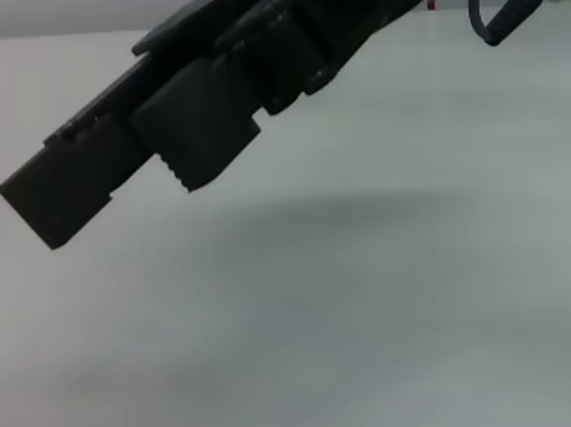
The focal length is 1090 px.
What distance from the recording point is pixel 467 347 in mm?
339

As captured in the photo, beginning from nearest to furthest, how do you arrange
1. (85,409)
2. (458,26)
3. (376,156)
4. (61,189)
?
(61,189) < (85,409) < (376,156) < (458,26)

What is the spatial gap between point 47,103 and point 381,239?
0.897ft

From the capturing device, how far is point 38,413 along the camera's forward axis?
33.8cm

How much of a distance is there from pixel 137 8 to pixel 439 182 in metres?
0.389

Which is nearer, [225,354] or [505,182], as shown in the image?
[225,354]

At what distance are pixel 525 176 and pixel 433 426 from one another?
177 mm

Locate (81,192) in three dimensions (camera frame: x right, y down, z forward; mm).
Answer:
(-43, -4, 237)

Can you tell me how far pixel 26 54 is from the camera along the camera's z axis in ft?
2.354

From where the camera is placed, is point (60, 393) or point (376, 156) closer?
point (60, 393)

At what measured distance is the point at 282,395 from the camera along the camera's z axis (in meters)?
0.329

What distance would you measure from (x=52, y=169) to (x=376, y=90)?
36.1 cm

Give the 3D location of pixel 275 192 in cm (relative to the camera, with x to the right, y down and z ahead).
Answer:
(-0.4, -0.9, 47.0)

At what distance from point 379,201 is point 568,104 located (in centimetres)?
13.2

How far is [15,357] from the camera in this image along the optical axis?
37.0 centimetres

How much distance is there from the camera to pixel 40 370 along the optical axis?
361 mm

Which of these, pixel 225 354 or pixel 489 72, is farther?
pixel 489 72

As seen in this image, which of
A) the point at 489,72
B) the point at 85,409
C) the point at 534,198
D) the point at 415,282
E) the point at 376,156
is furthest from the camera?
the point at 489,72

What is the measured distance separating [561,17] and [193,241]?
332 mm

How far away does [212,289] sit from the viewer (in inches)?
15.60

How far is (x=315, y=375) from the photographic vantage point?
33.6cm

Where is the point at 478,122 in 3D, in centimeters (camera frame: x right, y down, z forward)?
(9.2, -4.3, 51.7)

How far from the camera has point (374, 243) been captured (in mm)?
415
